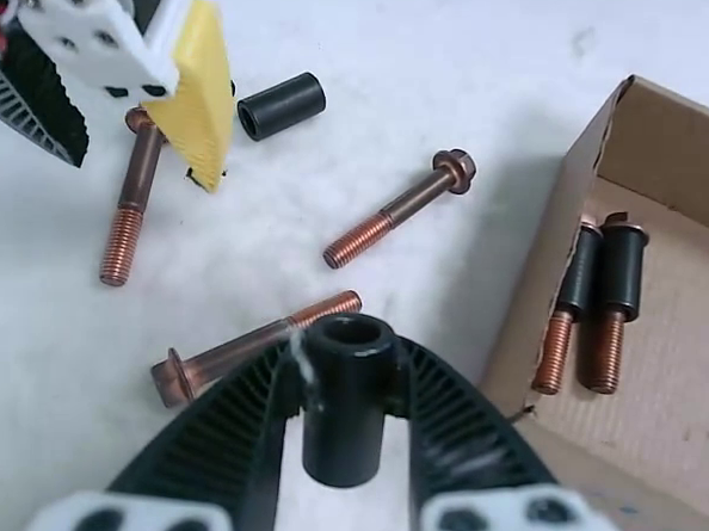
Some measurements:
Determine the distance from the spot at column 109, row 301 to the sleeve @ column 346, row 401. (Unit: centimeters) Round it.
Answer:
11 cm
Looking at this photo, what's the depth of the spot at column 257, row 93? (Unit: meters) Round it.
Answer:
0.23 m
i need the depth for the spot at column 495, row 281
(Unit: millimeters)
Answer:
221 mm
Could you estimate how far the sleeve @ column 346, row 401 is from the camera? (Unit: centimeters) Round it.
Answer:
12 cm
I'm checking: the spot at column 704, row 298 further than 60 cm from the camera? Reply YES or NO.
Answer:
NO
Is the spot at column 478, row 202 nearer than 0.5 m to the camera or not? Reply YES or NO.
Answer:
YES
